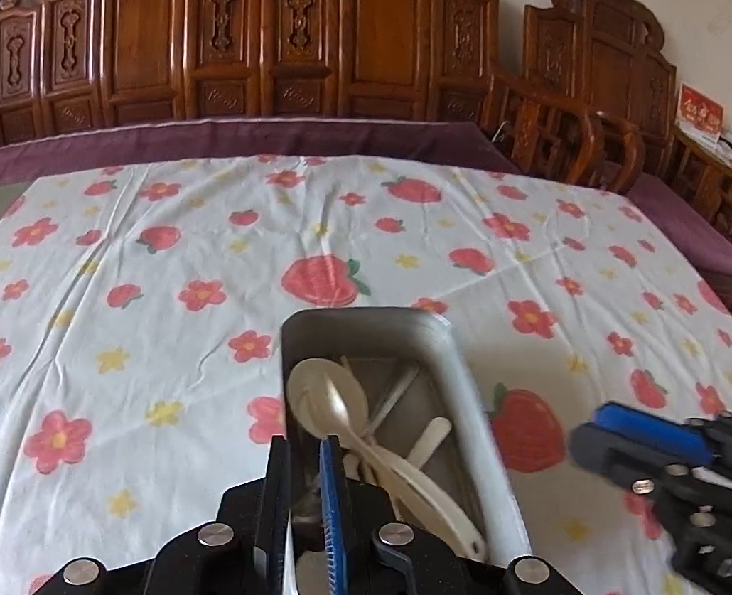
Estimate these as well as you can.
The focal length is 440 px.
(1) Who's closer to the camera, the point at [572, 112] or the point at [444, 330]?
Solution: point at [444, 330]
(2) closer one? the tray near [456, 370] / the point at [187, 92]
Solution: tray near [456, 370]
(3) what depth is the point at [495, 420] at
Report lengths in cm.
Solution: 31.6
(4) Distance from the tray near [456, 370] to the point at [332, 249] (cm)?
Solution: 21.4
